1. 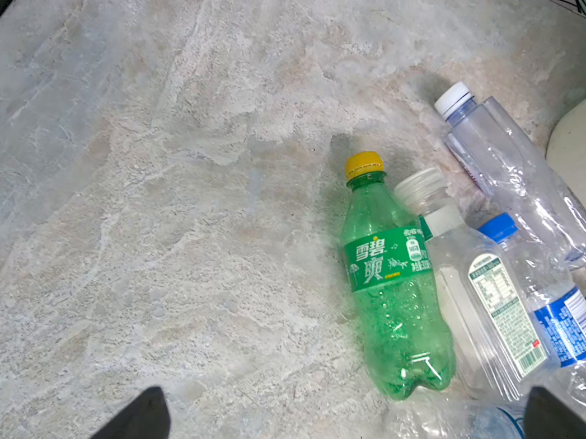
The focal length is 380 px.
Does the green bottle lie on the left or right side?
right
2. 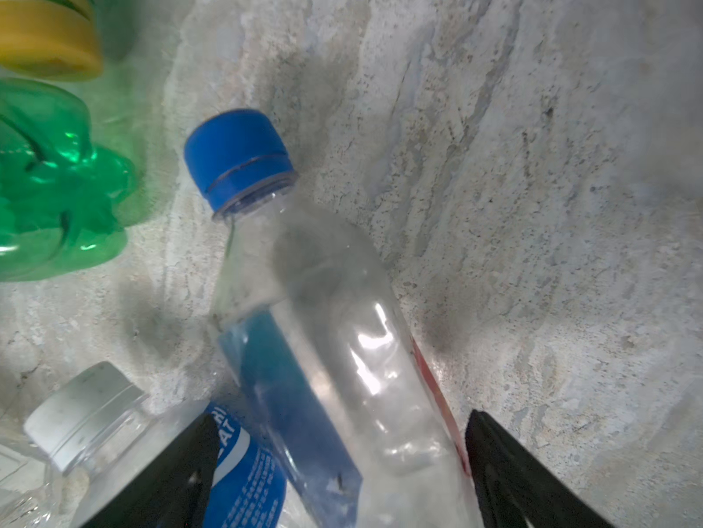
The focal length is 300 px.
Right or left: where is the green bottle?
left
